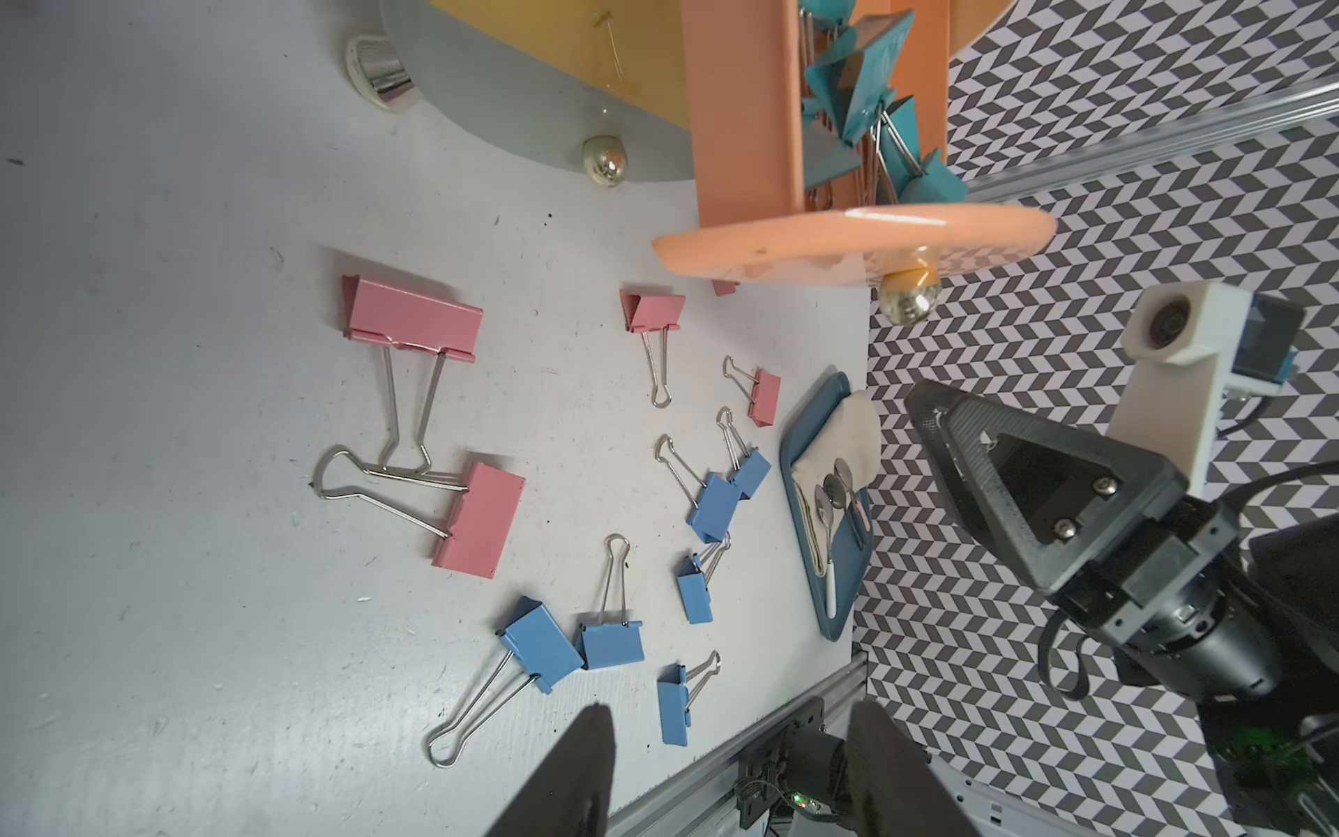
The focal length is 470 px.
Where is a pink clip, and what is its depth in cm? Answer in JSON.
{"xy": [397, 318], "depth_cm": 21.2}
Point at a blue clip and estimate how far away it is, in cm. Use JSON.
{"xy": [718, 501], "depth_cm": 43.5}
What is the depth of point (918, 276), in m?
0.165
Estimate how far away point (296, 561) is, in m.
0.192
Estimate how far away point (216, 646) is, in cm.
17.4
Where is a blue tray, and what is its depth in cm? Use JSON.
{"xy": [848, 556], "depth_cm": 71.9}
